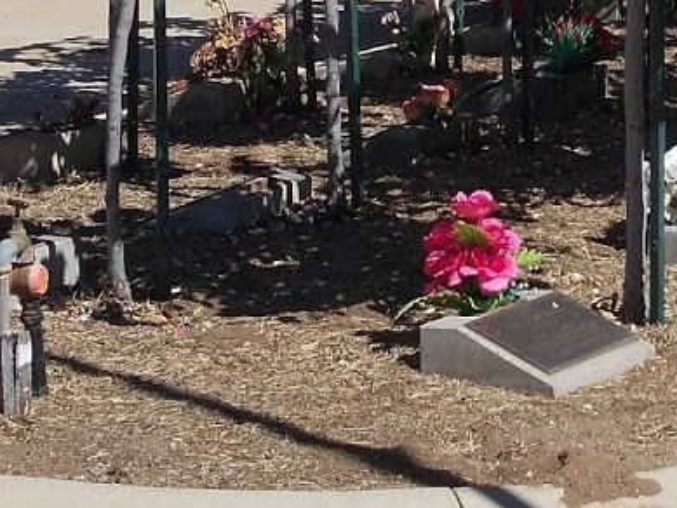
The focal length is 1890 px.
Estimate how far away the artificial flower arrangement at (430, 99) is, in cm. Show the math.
Edge pixels: (402, 104), (454, 104)
True span ≈ 22.6 cm
Span in pixels = 454 − 402 = 52 px
Distance from the camera = focal length × true span / span in pixels = 1890 × 22.6 / 52 = 821.4 cm
